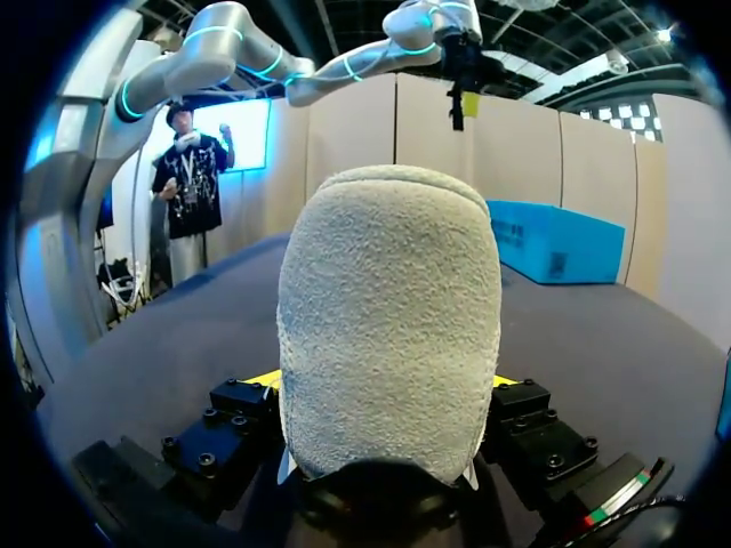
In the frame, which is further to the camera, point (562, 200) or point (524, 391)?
point (562, 200)

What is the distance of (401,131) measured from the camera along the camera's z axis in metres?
1.425

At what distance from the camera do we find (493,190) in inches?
63.62

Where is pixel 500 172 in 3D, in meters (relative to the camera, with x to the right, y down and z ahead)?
(0.917, -0.832, 1.556)

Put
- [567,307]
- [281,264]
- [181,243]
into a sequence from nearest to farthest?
[567,307] < [281,264] < [181,243]

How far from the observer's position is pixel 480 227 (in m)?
0.063

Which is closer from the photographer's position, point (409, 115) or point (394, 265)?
point (394, 265)

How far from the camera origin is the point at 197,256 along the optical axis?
118.5 cm

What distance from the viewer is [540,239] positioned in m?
0.356

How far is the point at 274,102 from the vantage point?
1472mm

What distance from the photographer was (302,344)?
0.203 ft

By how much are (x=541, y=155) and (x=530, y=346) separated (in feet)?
6.435

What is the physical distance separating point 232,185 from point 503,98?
231.9 cm

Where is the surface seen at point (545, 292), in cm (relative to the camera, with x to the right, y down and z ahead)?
(26.7, 1.9, 32.7)

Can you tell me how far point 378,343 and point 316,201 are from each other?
4.4cm

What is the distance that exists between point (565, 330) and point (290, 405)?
286 millimetres

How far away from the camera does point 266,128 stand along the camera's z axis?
1.515m

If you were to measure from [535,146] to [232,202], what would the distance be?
8.151 feet

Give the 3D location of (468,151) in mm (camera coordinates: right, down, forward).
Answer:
(670, -999, 1572)

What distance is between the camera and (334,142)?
1.590m

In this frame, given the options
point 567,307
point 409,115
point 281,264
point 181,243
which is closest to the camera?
point 567,307
